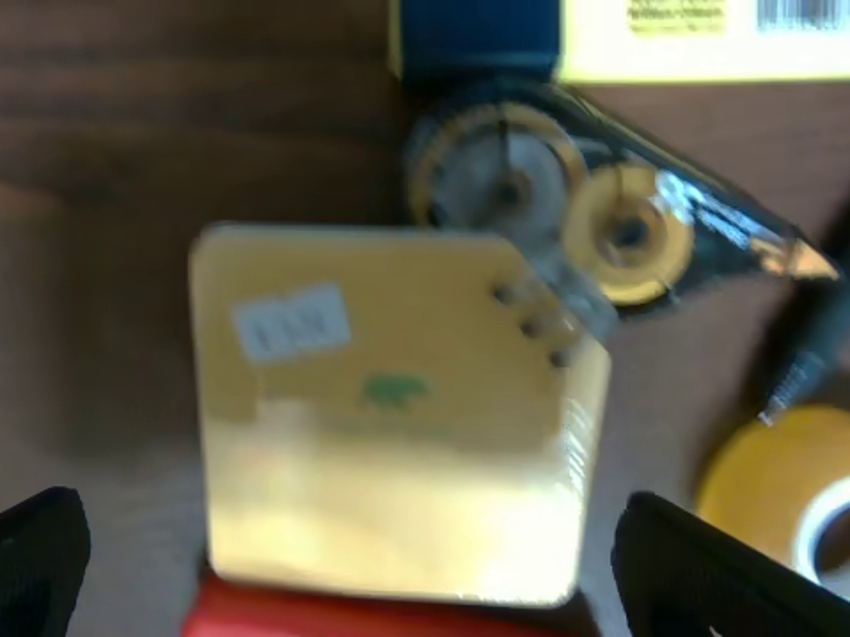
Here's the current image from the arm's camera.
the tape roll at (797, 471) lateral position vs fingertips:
right 3.8 in
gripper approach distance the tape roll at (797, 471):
1.0 in
